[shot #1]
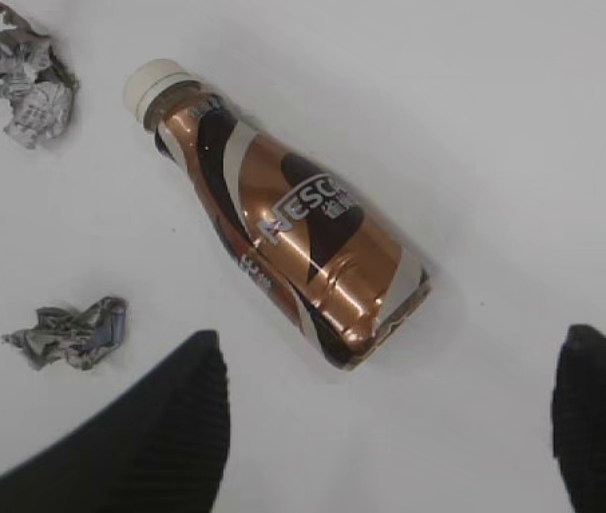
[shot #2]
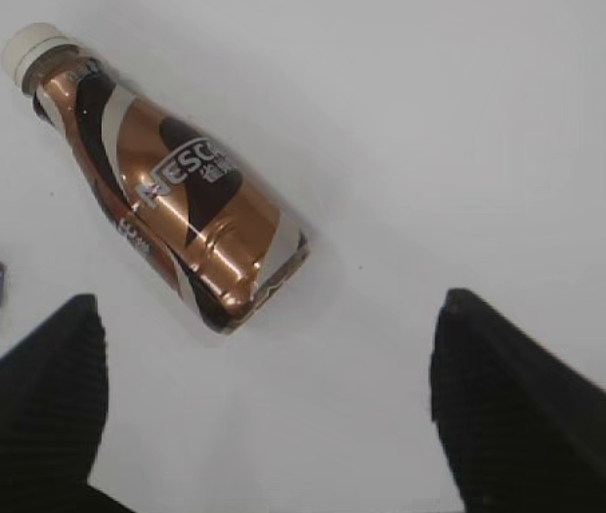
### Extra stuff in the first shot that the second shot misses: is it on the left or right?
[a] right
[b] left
[b]

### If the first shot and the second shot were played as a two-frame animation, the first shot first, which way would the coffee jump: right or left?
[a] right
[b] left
[b]

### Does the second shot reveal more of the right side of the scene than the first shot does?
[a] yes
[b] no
[a]

